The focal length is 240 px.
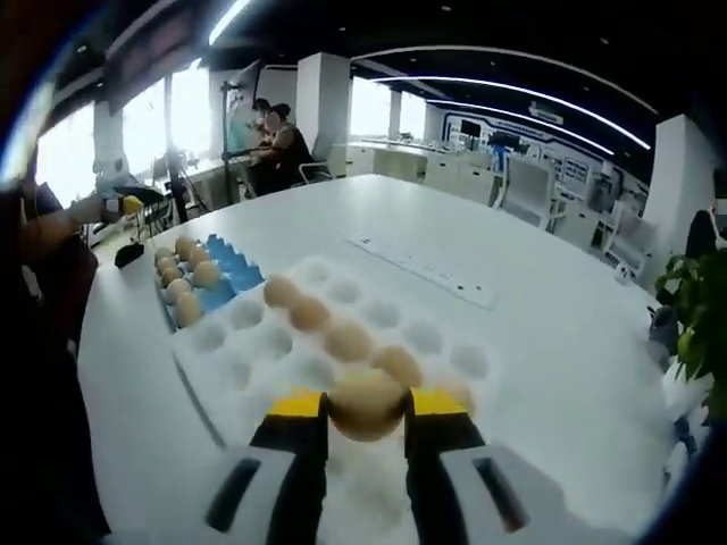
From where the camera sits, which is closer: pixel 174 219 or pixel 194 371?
pixel 194 371

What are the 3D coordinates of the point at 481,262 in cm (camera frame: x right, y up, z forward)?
(22.0, 3.2, 42.7)

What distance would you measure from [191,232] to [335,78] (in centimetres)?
441.7

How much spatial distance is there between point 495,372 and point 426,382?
74 millimetres

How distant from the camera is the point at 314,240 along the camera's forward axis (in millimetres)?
456

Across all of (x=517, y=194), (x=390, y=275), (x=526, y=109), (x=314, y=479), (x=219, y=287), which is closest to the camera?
(x=314, y=479)

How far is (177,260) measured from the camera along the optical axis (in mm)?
310

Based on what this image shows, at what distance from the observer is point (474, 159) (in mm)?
2130

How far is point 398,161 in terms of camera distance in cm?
323.0

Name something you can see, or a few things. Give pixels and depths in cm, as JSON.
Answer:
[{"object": "blue egg tray", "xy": [223, 270], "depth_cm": 30.2}, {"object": "white tray", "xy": [273, 375], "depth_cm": 18.3}, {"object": "white table", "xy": [534, 375], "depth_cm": 21.6}]

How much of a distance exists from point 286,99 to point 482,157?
3719mm

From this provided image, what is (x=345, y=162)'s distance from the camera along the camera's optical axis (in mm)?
3357

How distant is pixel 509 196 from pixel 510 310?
5.497 ft

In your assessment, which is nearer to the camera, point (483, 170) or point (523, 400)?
point (523, 400)

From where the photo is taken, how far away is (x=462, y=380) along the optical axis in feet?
0.605

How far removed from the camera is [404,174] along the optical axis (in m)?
3.466

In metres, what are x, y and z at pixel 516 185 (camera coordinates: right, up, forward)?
(1.133, 0.715, 1.461)

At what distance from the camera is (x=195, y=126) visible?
259.0cm
